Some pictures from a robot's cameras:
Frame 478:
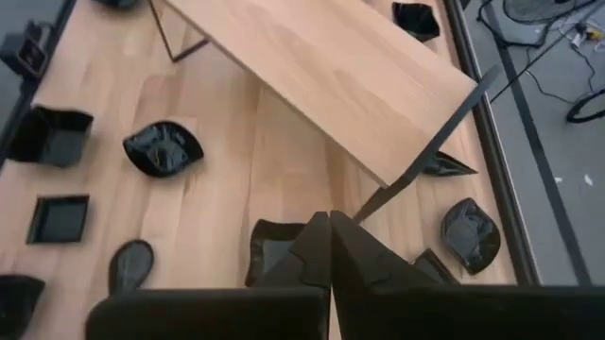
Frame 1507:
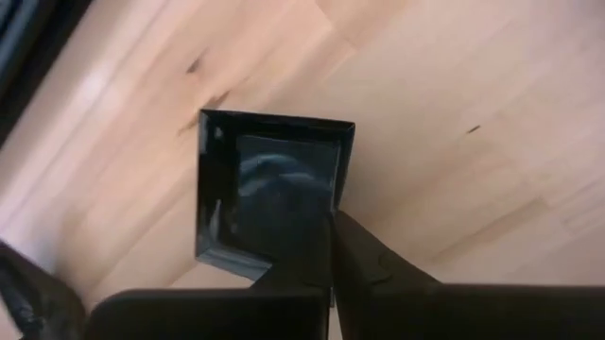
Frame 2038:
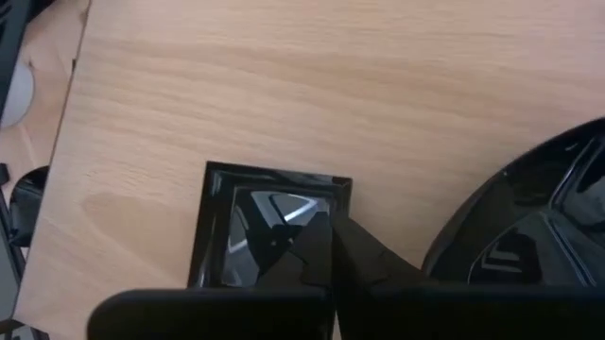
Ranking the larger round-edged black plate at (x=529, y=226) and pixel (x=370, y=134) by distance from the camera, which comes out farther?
pixel (x=370, y=134)
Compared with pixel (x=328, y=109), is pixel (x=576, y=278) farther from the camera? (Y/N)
N
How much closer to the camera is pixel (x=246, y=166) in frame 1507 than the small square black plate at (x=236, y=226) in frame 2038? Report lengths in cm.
2.5
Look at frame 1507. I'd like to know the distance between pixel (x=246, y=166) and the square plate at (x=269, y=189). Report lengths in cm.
1.1
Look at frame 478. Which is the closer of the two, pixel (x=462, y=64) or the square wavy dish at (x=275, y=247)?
square wavy dish at (x=275, y=247)
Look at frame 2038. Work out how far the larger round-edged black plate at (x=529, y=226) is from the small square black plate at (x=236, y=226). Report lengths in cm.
10.5
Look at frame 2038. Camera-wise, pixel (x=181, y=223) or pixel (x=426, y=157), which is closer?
pixel (x=426, y=157)
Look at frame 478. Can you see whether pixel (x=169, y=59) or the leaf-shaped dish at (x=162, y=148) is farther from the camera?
pixel (x=169, y=59)
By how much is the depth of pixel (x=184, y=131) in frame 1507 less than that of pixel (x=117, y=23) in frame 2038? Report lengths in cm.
3.3
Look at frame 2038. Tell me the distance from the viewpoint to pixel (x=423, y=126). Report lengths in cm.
12.6
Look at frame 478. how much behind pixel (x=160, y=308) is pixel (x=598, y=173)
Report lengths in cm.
157.4
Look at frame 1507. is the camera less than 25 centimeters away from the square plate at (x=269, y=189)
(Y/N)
Y
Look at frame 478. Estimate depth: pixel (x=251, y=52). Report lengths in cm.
35.5
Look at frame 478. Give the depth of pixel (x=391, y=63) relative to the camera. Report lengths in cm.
37.6
